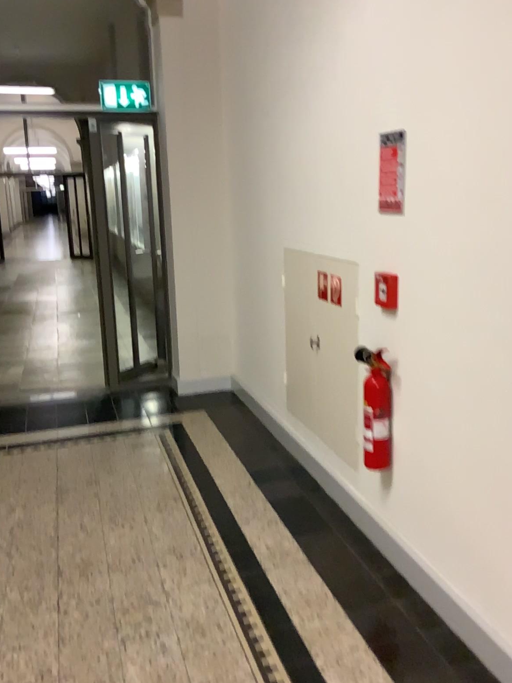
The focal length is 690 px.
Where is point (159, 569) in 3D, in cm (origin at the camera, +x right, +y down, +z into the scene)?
(-41, 97, 298)

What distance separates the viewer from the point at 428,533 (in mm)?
2623

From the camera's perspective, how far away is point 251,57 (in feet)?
14.7

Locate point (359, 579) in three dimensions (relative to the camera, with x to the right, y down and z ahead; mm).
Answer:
(425, 973, 2847)

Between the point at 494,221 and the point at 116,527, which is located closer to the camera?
the point at 494,221

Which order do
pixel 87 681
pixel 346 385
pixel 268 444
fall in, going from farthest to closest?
1. pixel 268 444
2. pixel 346 385
3. pixel 87 681

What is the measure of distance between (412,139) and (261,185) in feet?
6.85

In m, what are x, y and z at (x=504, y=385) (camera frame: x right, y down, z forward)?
(0.75, 0.13, 2.09)

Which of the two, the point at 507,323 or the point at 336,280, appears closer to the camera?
the point at 507,323

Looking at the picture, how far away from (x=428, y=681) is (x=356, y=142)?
207 cm

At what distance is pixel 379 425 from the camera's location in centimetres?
283

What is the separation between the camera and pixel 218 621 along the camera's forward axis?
2590 mm

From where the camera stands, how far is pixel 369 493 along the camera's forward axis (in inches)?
121

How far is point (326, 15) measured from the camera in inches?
124

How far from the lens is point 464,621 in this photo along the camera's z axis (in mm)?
2385

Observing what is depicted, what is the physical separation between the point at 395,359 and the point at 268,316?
186 centimetres

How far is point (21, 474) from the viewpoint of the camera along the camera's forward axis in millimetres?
4098

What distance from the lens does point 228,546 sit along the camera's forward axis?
3145 millimetres

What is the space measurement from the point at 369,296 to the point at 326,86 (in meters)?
1.05

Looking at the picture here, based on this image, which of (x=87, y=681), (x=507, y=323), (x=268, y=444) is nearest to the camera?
(x=507, y=323)

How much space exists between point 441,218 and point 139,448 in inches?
108

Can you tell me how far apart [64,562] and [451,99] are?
243cm

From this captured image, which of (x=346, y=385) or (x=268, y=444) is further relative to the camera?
(x=268, y=444)
